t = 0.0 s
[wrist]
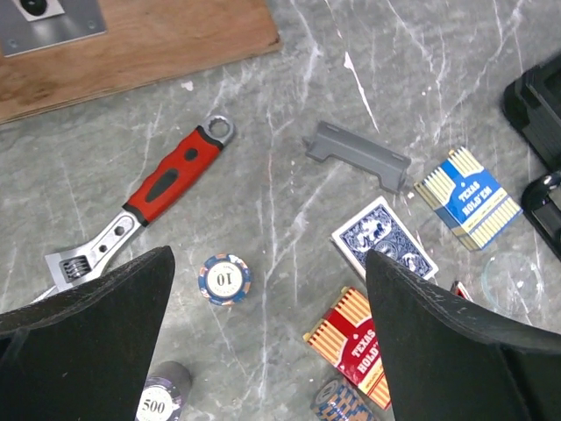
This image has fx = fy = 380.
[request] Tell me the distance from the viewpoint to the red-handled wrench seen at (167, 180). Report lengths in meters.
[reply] 0.36
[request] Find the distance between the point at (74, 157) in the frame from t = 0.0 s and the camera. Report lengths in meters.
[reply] 0.37
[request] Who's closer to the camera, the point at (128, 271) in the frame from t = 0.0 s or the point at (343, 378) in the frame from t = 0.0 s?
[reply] point at (128, 271) in the frame from t = 0.0 s
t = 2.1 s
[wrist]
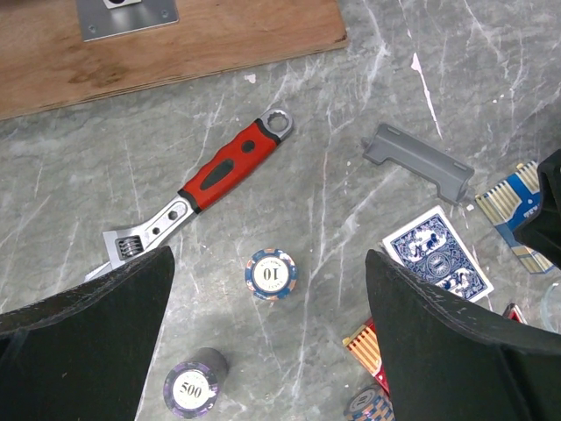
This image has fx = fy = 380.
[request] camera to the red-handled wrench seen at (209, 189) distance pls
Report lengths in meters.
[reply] 0.36
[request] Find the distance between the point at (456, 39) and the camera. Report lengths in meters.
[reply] 0.41
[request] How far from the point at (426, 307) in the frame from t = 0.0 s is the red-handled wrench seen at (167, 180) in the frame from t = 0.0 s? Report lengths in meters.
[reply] 0.31
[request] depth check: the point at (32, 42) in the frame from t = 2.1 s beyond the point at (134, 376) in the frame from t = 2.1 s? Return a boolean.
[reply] True
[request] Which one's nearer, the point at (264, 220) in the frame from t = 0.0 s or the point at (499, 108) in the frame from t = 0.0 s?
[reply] point at (264, 220) in the frame from t = 0.0 s
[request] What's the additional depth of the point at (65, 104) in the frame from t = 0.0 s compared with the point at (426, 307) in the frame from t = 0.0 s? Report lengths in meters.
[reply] 0.28
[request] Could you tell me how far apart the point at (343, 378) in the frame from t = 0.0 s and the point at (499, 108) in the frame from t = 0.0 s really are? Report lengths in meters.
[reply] 0.35
